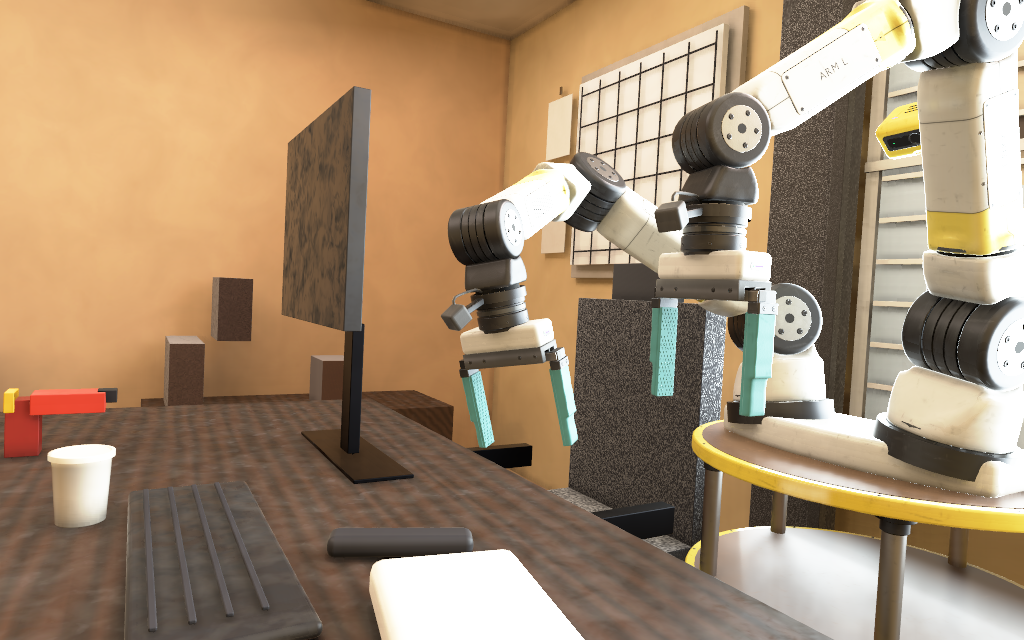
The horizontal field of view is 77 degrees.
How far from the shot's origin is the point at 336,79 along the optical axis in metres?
3.436

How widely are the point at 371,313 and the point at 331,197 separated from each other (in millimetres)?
2445

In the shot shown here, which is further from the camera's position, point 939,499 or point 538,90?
point 538,90

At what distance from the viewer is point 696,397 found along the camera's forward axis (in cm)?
151.4

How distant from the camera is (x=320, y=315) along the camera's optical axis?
1.260 meters

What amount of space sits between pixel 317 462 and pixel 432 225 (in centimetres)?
255.6

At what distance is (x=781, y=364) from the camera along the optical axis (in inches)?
41.18

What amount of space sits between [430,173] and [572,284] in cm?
110.1

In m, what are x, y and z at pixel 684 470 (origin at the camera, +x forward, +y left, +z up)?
(1.541, -0.410, -0.358)

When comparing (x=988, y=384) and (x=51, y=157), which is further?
(x=51, y=157)

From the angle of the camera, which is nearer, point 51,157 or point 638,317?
point 638,317

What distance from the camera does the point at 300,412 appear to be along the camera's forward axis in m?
1.862

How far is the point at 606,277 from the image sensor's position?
9.920 feet

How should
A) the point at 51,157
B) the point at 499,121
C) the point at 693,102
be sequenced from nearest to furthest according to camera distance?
the point at 693,102
the point at 51,157
the point at 499,121

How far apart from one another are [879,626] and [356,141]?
104.5 centimetres

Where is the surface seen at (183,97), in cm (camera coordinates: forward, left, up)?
(308.3, 156.2, 105.8)

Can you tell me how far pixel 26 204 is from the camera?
9.209 ft

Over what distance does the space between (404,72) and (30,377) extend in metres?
2.359

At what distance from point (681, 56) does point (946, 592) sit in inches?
83.54

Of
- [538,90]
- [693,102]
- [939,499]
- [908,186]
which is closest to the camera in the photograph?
[939,499]

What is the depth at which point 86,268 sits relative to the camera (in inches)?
115.34

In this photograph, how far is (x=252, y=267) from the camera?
328.2 centimetres

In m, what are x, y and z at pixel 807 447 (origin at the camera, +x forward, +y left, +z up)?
(0.964, -0.439, -0.189)
